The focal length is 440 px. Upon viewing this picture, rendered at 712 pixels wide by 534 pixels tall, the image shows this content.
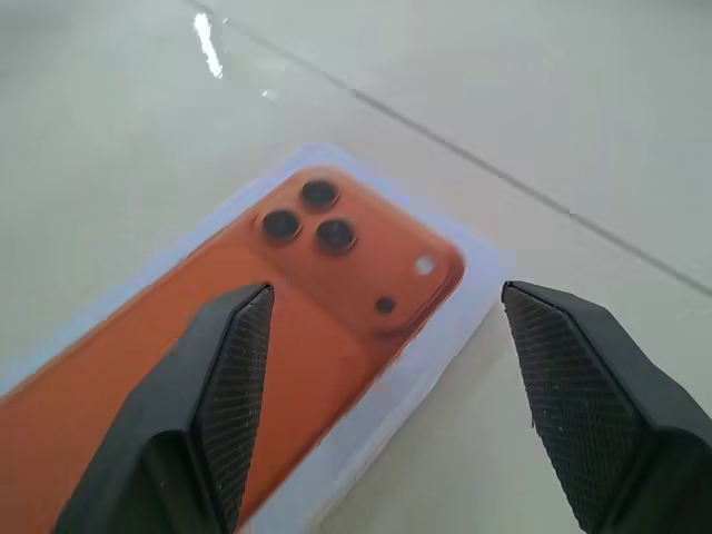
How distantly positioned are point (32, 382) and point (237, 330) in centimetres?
12.1

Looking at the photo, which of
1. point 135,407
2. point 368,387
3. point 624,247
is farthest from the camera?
point 624,247

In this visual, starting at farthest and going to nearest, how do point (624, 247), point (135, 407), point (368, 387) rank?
1. point (624, 247)
2. point (368, 387)
3. point (135, 407)

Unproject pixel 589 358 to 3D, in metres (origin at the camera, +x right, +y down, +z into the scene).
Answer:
(0.037, 0.014, 0.068)

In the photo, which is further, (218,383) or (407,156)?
(407,156)

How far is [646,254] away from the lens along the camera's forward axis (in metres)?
0.198

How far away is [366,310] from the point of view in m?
0.156

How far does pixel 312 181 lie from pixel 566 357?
13.7 centimetres

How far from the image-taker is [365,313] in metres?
0.156

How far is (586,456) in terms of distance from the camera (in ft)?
0.226

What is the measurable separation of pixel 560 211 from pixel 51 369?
0.736 ft

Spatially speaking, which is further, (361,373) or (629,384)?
(361,373)

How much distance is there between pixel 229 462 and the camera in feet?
0.224

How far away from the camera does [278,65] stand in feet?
0.971

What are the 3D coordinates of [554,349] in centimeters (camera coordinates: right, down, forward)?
(3.7, 1.5, 8.0)

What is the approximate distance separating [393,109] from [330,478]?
0.684 ft

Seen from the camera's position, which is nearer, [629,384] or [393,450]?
[629,384]

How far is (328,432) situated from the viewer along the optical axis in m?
0.134

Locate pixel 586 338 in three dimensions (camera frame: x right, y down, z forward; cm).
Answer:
(3.9, 1.2, 7.1)

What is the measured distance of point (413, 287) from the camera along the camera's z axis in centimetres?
16.2

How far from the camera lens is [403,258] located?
0.169 meters

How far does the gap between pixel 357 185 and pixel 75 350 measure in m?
0.126
